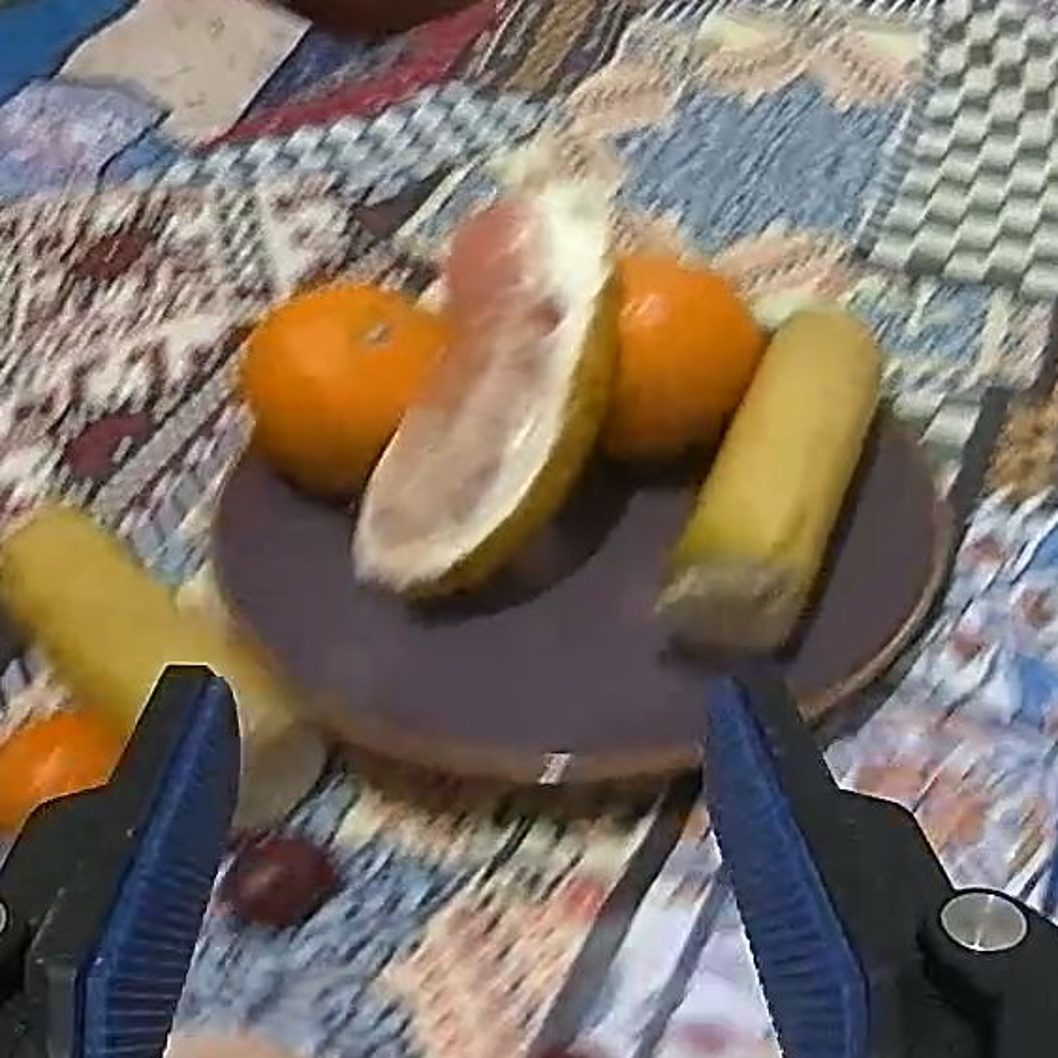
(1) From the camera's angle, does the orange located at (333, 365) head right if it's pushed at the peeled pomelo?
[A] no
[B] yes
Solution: [B]
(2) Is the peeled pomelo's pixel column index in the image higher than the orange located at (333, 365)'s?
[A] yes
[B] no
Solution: [A]
